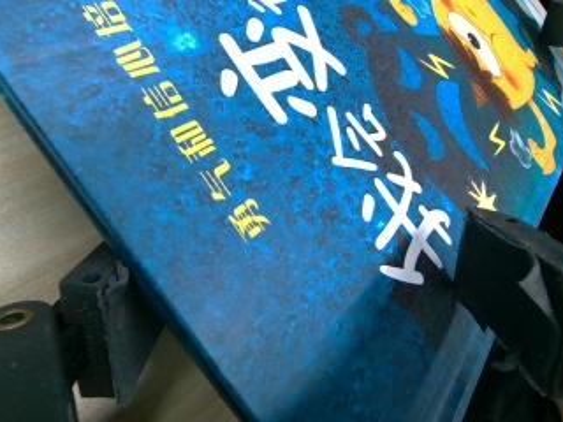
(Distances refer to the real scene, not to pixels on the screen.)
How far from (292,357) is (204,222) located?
0.03m

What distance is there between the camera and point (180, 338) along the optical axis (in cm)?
6.8

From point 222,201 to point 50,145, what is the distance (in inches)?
1.25

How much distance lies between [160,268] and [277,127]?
0.140 ft

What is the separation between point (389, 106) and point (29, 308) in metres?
0.11

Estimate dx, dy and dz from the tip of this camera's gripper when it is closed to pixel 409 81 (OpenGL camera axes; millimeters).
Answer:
(33, 52, -22)

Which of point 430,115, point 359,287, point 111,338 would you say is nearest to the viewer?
point 111,338

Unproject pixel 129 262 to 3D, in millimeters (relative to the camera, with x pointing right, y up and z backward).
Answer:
(-27, -9, -67)

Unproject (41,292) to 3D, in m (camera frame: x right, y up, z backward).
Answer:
(-0.057, -0.020, -0.091)

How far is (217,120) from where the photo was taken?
83 millimetres

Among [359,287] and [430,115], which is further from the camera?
[430,115]

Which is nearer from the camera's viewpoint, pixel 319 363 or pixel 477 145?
pixel 319 363

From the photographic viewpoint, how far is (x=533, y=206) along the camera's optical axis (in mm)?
157

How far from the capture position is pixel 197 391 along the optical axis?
4.05 inches

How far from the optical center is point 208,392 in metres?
0.10

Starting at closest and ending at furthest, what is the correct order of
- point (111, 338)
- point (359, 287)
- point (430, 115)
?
point (111, 338) → point (359, 287) → point (430, 115)

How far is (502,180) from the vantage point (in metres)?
0.15

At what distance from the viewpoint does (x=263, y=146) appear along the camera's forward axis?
0.09 m

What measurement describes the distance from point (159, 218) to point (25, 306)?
1.00 inches

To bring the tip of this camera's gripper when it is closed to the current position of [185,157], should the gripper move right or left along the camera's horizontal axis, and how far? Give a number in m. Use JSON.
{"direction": "left", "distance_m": 0.031}

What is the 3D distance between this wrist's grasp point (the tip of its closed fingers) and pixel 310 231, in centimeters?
2.7

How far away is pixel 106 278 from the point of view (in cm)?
6.3

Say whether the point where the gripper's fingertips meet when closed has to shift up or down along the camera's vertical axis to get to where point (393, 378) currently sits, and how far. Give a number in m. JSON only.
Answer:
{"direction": "down", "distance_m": 0.031}

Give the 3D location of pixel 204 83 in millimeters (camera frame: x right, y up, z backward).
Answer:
(-17, 28, -85)

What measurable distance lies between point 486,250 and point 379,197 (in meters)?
0.03

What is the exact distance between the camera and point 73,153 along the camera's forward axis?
67 mm

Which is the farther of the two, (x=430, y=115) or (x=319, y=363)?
(x=430, y=115)
